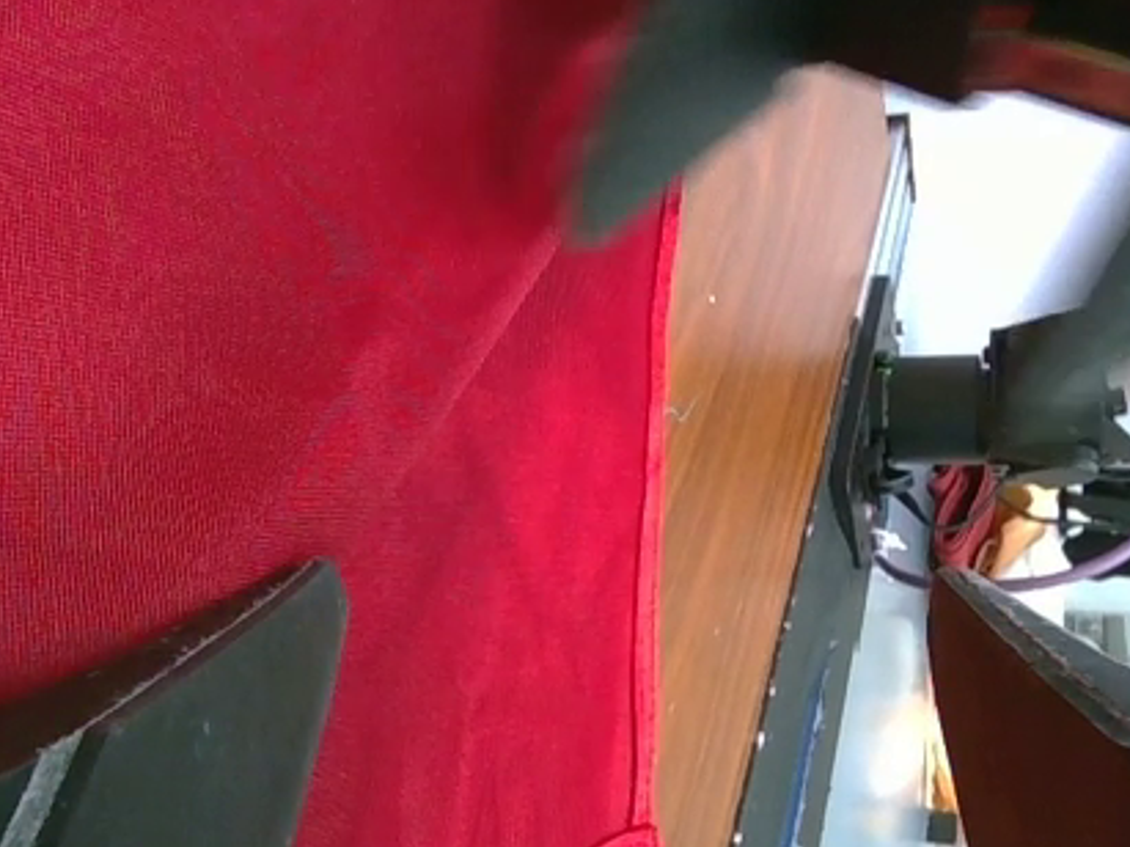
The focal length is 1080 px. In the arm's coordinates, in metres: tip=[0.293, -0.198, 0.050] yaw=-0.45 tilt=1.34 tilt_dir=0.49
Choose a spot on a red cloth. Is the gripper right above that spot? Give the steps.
Red cloth: at (196, 70)
Going straight down, the gripper lands at: (333, 573)
Gap right in the image ≈ -0.032 m
Gap up in the image ≈ 0.068 m
Image right, in the arm's axes = (cos(yaw), sin(yaw)) = (cos(-0.45), sin(-0.45)) = (0.900, -0.435)
Image up, in the arm's axes = (-sin(yaw), cos(yaw)) = (0.435, 0.900)
Move = gap right × image right + gap up × image up = -0.032 × (0.900, -0.435) + 0.068 × (0.435, 0.900) = (0.001, 0.075) m
Target = tip + move = (0.293, -0.198) + (0.001, 0.075) = (0.294, -0.123) m
Distance to move = √(0.001² + 0.075²) = 0.075 m
Lined up (within 0.02 m)? 0.075 ≥ 0.02, so no
